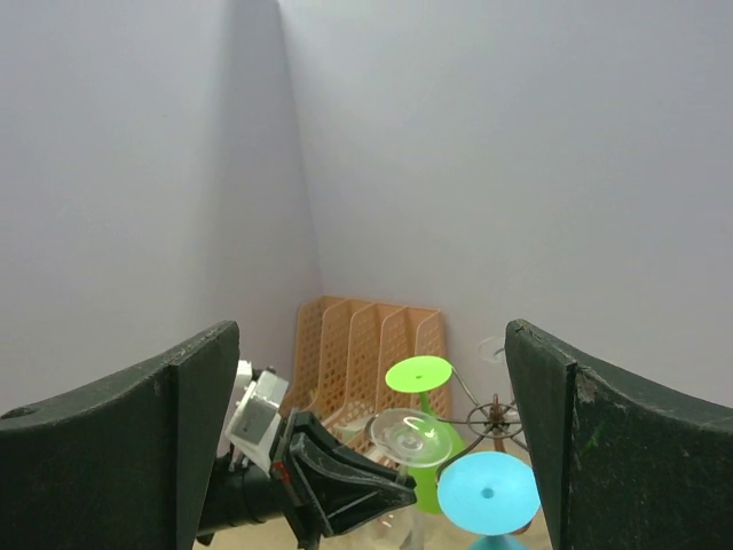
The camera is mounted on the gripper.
in the picture how much farther away pixel 376,157 is than pixel 511,339
Answer in centimeters.
74.4
Between pixel 292,260 and pixel 181,474, which is at greater depth?
pixel 292,260
Not the pixel distance, the real one: how far is pixel 357,426 from pixel 511,339? Answer in centimeters.
81.3
Could you work out the distance between pixel 292,260 and pixel 655,364? Answer in centimeters.
71.6
Say the depth of pixel 655,364. Answer in centimeters.
67.6
Say the depth of pixel 357,426. Answer in centimeters.
90.5
Kindly provide the distance between pixel 376,157 and pixel 607,134. Answer in centimeters.
41.6
the camera and pixel 607,134 more than 100 centimeters apart? (yes/no)
No.
